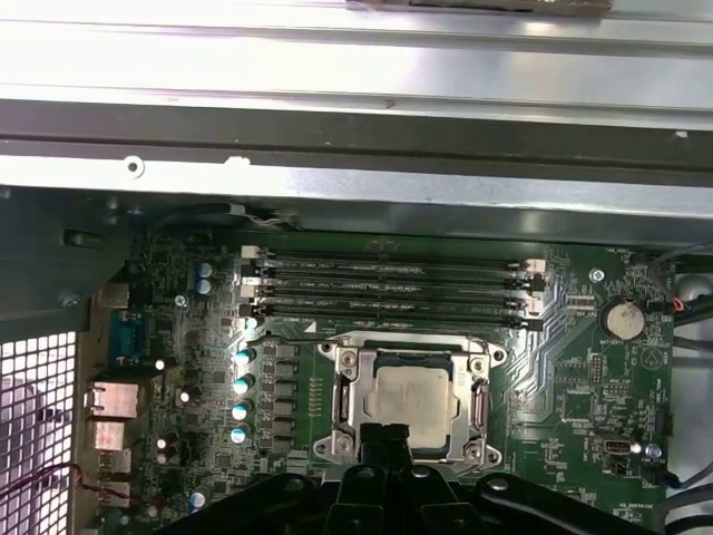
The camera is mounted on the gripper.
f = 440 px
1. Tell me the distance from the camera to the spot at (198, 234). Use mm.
244 mm
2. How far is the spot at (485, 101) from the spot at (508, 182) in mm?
202 mm
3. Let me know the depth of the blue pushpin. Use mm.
No blue pushpin in this image
